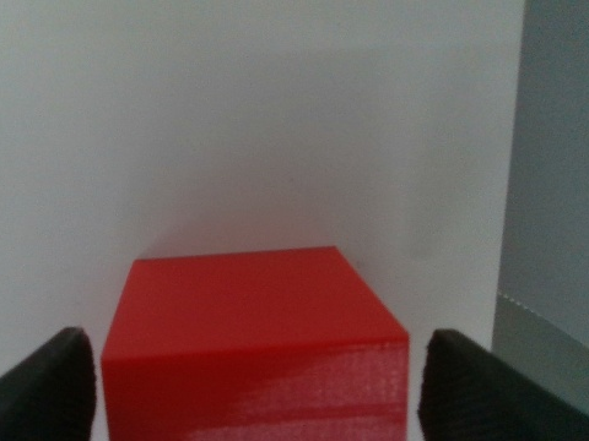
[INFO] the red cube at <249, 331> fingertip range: 25mm
